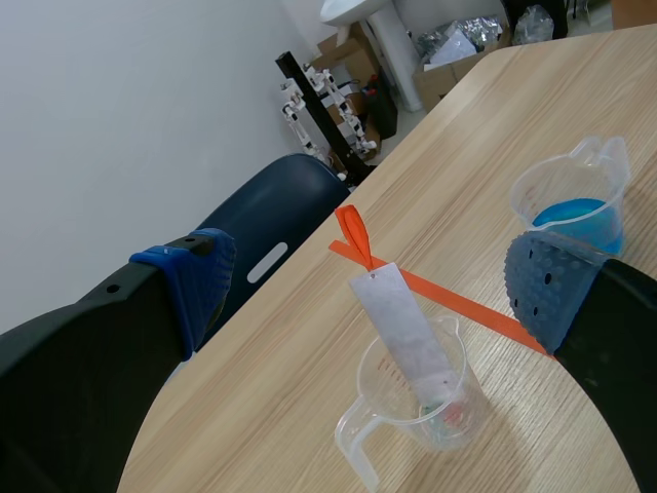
Input: Tell me how far into the scene the point at x=7, y=217 sits, measured from the camera. Use a full sentence.
Output: The image puts the point at x=7, y=217 at a depth of 0.9 m.
Input: Given the point at x=437, y=308 and the point at x=340, y=137, return the one farther from the camera. Use a full sentence.
Output: Of the point at x=437, y=308 and the point at x=340, y=137, the one with the larger depth is the point at x=340, y=137.
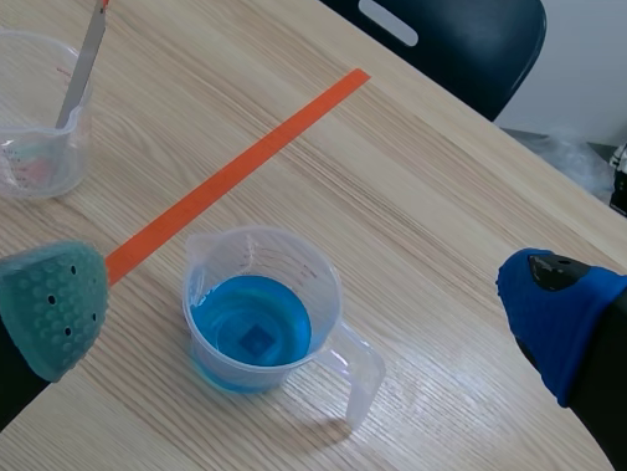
Input: Tell me how far into the scene the point at x=307, y=451 sits, measured from the camera. Use a full sentence.
Output: The image puts the point at x=307, y=451 at a depth of 0.3 m.
Input: Given the point at x=323, y=242 and the point at x=220, y=445, return the one farther from the camera. Use a full sentence.
Output: Of the point at x=323, y=242 and the point at x=220, y=445, the one with the larger depth is the point at x=323, y=242.
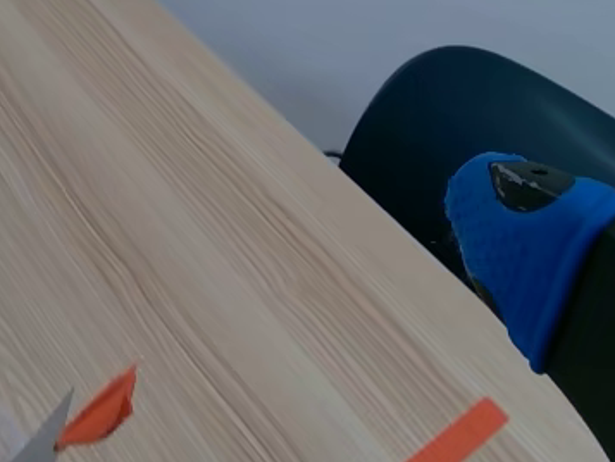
Input: Tell me how far into the scene the point at x=483, y=104 sits, measured from the camera. Use a full sentence.
Output: The image puts the point at x=483, y=104 at a depth of 0.6 m.
Input: Given the point at x=403, y=447 and the point at x=37, y=145, return the one farther from the camera. Use a full sentence.
Output: Of the point at x=403, y=447 and the point at x=37, y=145, the one with the larger depth is the point at x=37, y=145.
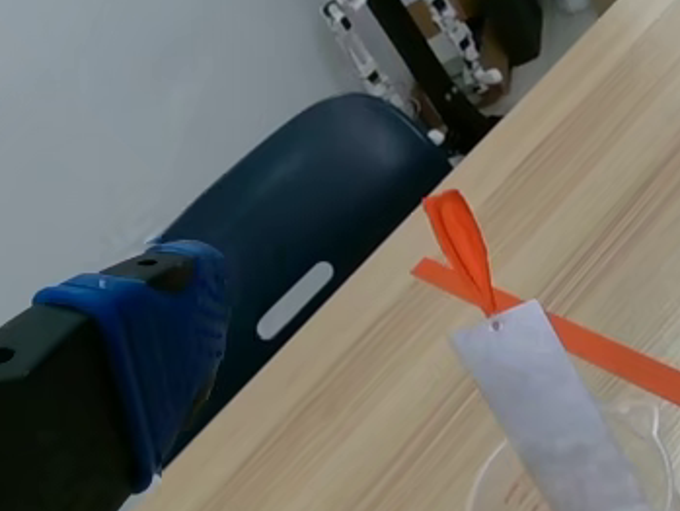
Input: Tell me how far into the scene the point at x=643, y=121 sits, measured from the camera. Use a full sentence.
Output: The image puts the point at x=643, y=121 at a depth of 0.6 m.
Input: Given the point at x=53, y=104 and the point at x=636, y=32, return the one farther from the camera. Use a full sentence.
Output: Of the point at x=53, y=104 and the point at x=636, y=32, the one with the larger depth is the point at x=53, y=104.
